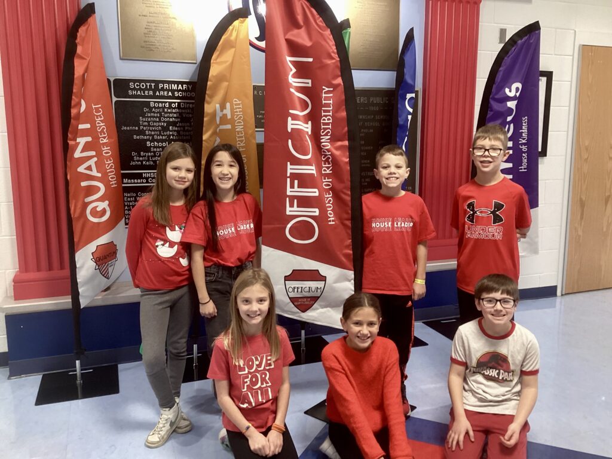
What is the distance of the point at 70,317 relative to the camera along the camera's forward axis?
2.77 m

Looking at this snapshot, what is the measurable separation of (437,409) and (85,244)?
1959 mm

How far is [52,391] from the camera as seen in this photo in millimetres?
2561

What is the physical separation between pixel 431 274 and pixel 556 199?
4.53 feet

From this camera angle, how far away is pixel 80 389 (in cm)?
257

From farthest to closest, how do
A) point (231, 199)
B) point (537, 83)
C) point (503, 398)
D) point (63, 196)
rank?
point (537, 83), point (63, 196), point (231, 199), point (503, 398)

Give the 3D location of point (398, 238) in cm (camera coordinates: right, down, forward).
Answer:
(43, 4, 229)

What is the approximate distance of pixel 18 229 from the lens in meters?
2.72

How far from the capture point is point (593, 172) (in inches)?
161

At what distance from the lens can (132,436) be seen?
219 centimetres

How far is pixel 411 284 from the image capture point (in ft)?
7.63

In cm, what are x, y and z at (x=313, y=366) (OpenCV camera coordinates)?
(4, 79, 287)

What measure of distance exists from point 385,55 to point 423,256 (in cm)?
160

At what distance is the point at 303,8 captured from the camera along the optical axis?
233 cm

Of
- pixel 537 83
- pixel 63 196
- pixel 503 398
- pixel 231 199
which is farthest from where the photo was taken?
pixel 537 83

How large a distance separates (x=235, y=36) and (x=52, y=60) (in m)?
0.97

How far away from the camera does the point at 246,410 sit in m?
1.79

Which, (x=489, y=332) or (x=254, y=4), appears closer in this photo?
(x=489, y=332)

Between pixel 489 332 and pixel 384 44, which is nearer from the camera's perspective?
pixel 489 332

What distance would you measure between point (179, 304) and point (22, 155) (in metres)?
1.25

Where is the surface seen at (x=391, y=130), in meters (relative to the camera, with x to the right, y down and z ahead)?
(0.57, -0.66, 3.28)

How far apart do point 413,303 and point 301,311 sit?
1327 millimetres

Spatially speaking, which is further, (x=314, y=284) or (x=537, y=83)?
(x=537, y=83)
